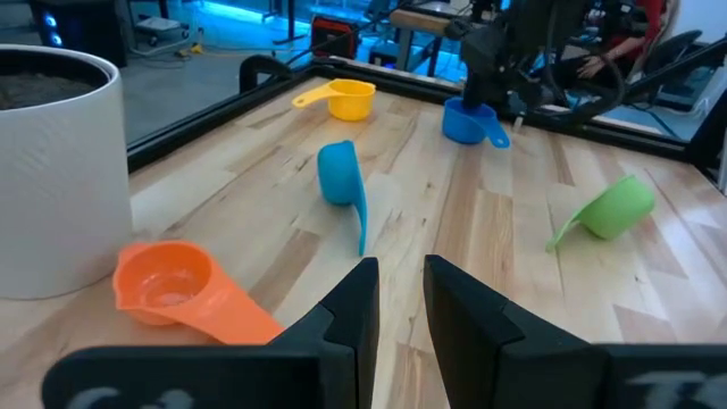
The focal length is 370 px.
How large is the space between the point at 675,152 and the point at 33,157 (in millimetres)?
873

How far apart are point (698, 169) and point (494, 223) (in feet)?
1.653

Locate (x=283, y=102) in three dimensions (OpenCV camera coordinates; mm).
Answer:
(-141, -178, 619)

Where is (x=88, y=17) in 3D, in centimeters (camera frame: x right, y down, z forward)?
(-204.8, -140.1, 267.0)

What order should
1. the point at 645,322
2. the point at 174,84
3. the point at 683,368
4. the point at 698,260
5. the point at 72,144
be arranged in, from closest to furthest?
the point at 683,368, the point at 72,144, the point at 645,322, the point at 698,260, the point at 174,84

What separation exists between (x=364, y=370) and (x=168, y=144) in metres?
0.449

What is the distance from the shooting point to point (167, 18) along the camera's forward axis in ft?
12.771

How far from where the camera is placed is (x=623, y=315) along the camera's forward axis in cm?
31.8

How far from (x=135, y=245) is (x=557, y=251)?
0.384 m

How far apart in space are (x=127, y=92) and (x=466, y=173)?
2.922 meters

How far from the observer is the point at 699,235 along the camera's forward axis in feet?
1.484

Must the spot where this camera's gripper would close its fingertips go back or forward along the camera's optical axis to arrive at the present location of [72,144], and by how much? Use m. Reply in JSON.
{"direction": "forward", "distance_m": 0.105}

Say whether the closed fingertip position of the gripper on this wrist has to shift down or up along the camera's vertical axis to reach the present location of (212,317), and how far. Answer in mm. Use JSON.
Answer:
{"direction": "down", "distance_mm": 50}

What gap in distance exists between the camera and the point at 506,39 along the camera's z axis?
46.3 cm

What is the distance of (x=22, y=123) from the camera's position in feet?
0.617

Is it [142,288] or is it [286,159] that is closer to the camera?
[142,288]

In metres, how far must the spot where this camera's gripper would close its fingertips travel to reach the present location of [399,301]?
0.196

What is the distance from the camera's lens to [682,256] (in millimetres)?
408

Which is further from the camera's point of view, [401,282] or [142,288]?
[401,282]

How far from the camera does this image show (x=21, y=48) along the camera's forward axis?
0.259m

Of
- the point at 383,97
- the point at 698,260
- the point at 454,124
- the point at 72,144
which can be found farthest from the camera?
the point at 383,97

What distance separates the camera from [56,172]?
215mm

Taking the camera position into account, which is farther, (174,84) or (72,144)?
(174,84)

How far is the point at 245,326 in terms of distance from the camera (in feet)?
0.779

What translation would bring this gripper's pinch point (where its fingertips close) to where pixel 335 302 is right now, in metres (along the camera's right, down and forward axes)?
(-0.016, 0.000, -0.035)

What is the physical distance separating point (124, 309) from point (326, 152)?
21.8 centimetres

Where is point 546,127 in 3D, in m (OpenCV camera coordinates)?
(0.342, -0.153, 0.695)
